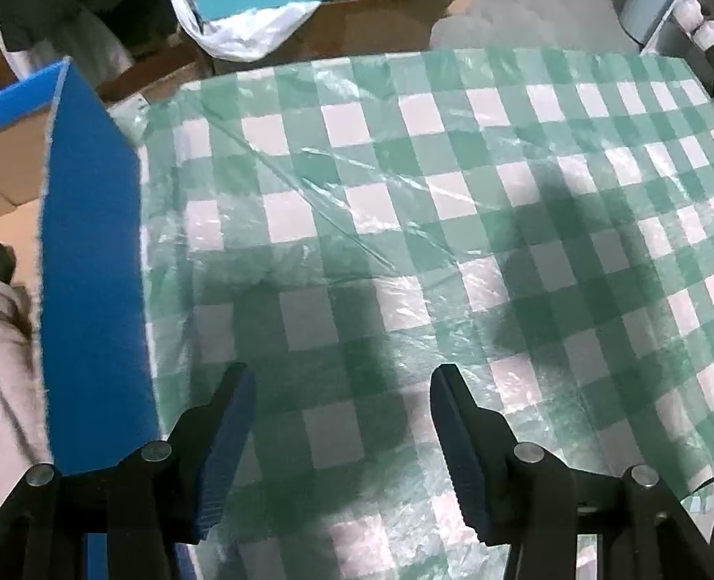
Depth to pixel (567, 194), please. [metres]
0.29 metres
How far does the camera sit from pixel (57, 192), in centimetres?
14 centimetres
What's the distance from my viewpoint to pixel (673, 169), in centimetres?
31 centimetres
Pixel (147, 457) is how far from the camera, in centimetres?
7 centimetres
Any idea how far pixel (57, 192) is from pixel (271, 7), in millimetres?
377 millimetres
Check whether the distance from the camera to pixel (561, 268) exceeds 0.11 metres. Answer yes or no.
yes
